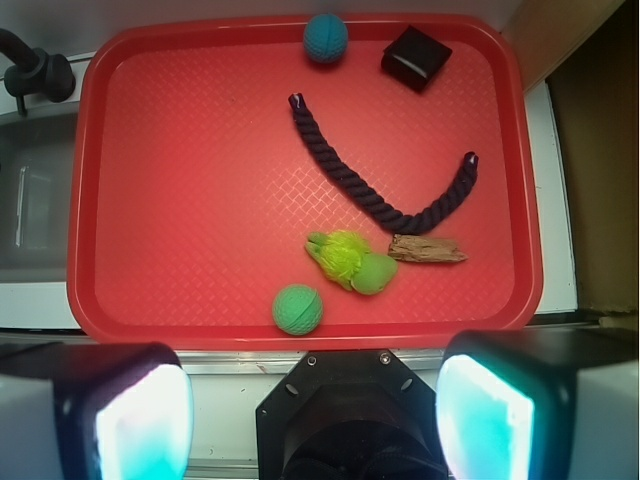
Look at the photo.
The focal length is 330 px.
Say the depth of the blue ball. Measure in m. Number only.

0.296

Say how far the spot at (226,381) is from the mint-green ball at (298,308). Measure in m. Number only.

0.102

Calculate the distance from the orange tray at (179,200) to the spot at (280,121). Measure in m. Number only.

0.122

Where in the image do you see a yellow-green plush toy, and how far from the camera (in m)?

(350,260), 0.268m

